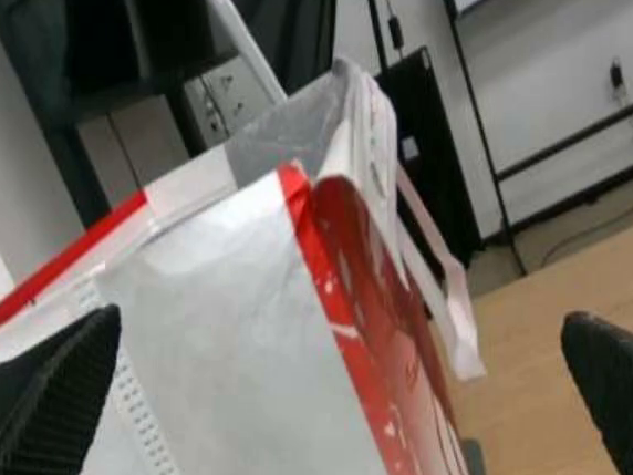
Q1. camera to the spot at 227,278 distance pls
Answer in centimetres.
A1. The camera is 19.2 centimeters from the spot at 227,278.

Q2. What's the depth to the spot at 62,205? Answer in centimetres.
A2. It's about 94.0 centimeters away.

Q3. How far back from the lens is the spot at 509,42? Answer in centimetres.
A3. 255.9 centimeters, roughly.

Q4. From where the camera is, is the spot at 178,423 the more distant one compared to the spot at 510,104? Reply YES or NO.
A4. NO

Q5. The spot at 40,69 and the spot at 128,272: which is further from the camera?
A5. I think the spot at 40,69.

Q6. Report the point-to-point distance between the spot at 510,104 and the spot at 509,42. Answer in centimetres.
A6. 21.1 centimeters

